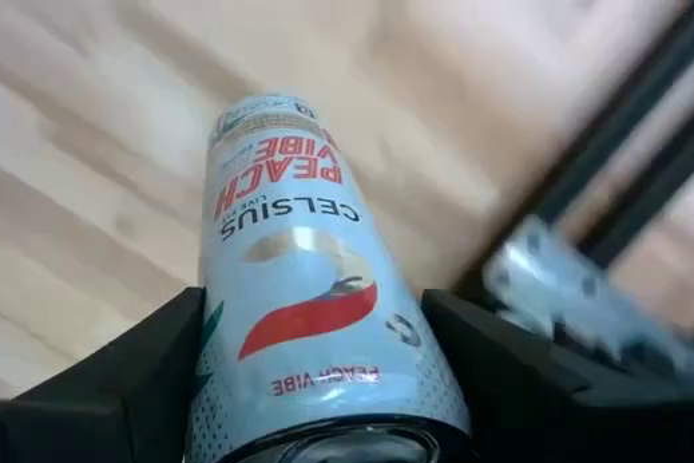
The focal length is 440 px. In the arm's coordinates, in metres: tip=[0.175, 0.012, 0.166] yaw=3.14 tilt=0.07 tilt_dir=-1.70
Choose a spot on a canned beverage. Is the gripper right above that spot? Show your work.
Canned beverage: at (328, 402)
Going straight down, the gripper lands at: (326, 310)
Error right in the image ≈ -0.004 m
Error up in the image ≈ 0.007 m (as if seen from straight overhead; perspective puts the point's pixel below the landing spot)
Image right, in the arm's axes = (cos(yaw), sin(yaw)) = (cos(3.14), sin(3.14)) = (-1.000, 0.002)
Image up, in the arm's axes = (-sin(yaw), cos(yaw)) = (-0.002, -1.000)
Move = error right × image right + error up × image up = -0.004 × (-1.000, 0.002) + 0.007 × (-0.002, -1.000) = (0.004, -0.007) m
Target = tip + move = (0.175, 0.012) + (0.004, -0.007) = (0.179, 0.005) m
Distance to move = √(0.004² + (-0.007)²) = 0.008 m
Lined up (within 0.02 m)? 0.008 < 0.02, so yes
